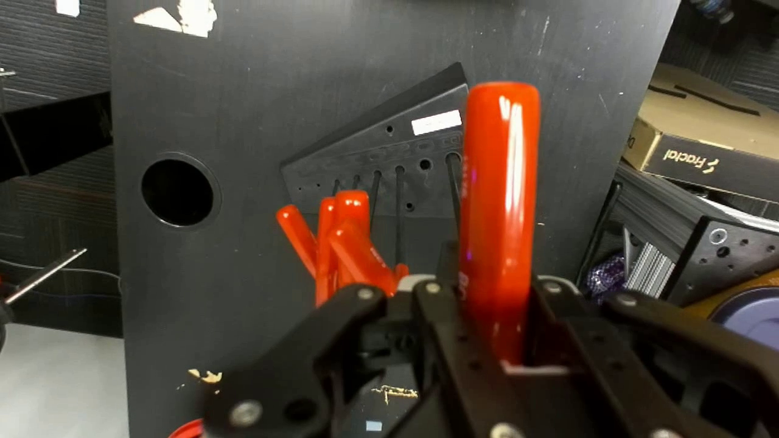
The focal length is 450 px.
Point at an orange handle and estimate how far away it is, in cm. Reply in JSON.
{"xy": [503, 201], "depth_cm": 12.3}
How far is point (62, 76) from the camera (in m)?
1.140
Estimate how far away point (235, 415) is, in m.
0.081
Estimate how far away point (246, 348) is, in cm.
53.3
